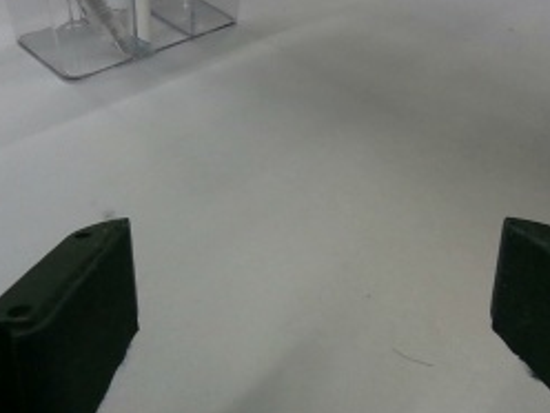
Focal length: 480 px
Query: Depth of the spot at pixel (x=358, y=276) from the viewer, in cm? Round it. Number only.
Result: 19
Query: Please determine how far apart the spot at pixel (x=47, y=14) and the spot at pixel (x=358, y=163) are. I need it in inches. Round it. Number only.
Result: 7
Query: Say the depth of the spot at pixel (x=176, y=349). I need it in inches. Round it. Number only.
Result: 6
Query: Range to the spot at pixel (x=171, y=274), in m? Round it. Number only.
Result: 0.18
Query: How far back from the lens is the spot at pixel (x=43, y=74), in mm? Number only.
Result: 257
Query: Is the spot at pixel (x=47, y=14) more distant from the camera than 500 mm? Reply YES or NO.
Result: NO.
